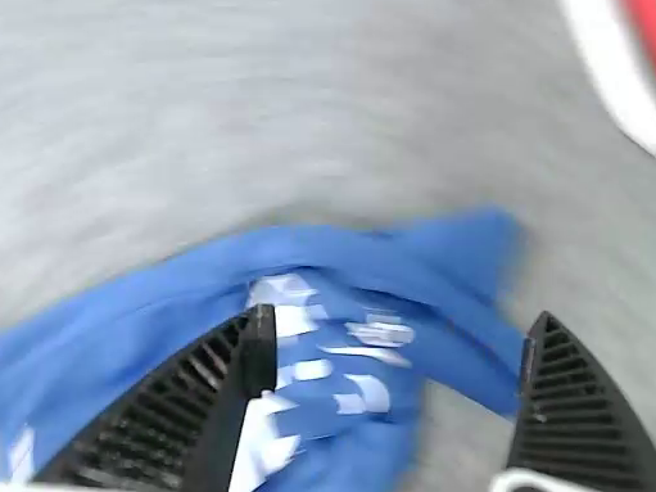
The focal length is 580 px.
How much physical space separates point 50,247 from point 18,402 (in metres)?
0.081

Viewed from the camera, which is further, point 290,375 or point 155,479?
point 290,375

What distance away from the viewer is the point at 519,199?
0.323 meters

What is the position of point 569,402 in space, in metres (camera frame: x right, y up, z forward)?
(0.038, -0.025, 0.096)

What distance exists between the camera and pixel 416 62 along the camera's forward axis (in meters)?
0.331

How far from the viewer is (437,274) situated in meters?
0.307

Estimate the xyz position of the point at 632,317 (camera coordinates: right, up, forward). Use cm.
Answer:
(15.9, -3.7, 31.8)

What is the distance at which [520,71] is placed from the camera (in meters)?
0.331

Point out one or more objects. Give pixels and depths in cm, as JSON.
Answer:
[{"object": "blue shirt", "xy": [348, 303], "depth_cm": 30.5}]

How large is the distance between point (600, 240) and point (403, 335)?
0.385 feet

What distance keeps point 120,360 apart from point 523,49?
0.276 m

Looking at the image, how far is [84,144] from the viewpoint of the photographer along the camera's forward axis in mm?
320

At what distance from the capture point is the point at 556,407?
95 mm

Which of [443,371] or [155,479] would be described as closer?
[155,479]

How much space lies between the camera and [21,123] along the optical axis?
32.0 centimetres

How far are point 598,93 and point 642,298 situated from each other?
0.372 feet

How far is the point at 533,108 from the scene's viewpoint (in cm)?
32.8

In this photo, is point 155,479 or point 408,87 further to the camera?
point 408,87
